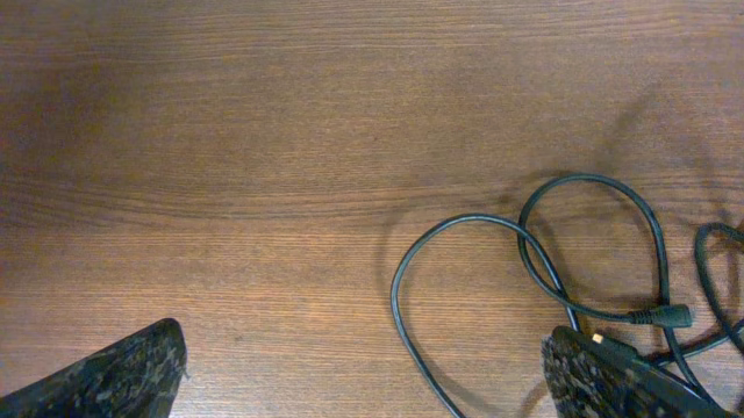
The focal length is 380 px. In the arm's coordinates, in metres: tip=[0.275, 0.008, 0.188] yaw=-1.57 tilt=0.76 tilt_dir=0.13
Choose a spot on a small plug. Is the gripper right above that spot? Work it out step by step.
Small plug: at (670, 315)
Where the gripper would land: (400, 331)
Offset right in the picture ≈ 0.189 m
Offset up in the picture ≈ 0.013 m
Picture right, in the arm's axes = (cos(yaw), sin(yaw)) = (cos(-1.57), sin(-1.57)) = (0.001, -1.000)
Picture up, in the arm's axes = (-sin(yaw), cos(yaw)) = (1.000, 0.001)
Move = offset right × picture right + offset up × picture up = 0.189 × (0.001, -1.000) + 0.013 × (1.000, 0.001) = (0.013, -0.189) m
Goal = tip + move = (0.275, 0.008) + (0.013, -0.189) = (0.288, -0.181) m
Length of the move = √(0.013² + (-0.189)²) = 0.189 m
Lined up (within 0.02 m)? 0.189 ≥ 0.02, so no
